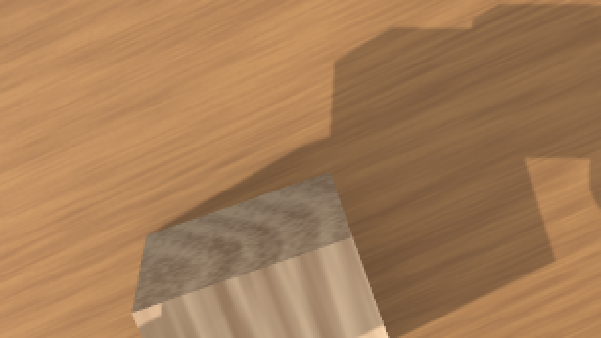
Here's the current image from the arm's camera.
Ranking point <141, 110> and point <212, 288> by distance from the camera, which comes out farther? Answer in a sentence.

In terms of distance to the camera, between point <141, 110> and point <212, 288> the larger belongs to point <141, 110>.

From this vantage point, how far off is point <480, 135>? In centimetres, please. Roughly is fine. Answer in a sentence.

Point <480, 135> lies at roughly 20 cm from the camera.

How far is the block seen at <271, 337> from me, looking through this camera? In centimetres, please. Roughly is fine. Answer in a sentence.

The camera is separated from the block seen at <271, 337> by 17 cm.

